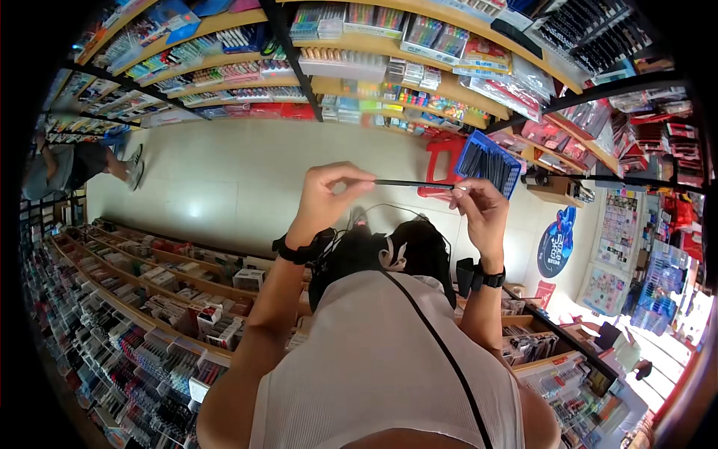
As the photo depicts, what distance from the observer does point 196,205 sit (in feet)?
4.554

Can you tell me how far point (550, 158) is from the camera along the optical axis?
1.169m

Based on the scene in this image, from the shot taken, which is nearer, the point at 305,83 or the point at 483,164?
the point at 305,83

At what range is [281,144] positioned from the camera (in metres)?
1.261

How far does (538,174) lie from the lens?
4.348ft

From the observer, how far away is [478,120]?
92.2 centimetres

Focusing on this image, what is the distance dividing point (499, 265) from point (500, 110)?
77.3cm

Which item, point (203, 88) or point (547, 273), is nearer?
point (203, 88)

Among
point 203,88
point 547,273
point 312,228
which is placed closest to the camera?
point 312,228

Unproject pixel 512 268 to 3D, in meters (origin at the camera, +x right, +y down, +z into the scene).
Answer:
(1.227, 0.268, 1.718)

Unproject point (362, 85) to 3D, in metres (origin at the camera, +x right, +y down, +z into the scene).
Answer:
(-0.036, -0.656, 0.842)

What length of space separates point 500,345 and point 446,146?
1.177m

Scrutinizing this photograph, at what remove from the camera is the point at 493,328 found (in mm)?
359

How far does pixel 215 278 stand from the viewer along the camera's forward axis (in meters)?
1.088

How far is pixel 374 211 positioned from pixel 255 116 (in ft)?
3.173

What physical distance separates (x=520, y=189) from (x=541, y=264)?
0.836m

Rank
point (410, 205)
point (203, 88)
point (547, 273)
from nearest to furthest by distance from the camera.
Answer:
point (203, 88) < point (410, 205) < point (547, 273)

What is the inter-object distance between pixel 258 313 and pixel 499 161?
3.865 feet

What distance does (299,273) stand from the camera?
1.237ft

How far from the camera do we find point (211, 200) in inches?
53.40

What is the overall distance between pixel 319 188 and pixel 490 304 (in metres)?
0.336

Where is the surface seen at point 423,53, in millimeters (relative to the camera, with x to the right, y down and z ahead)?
(154, -537, 503)
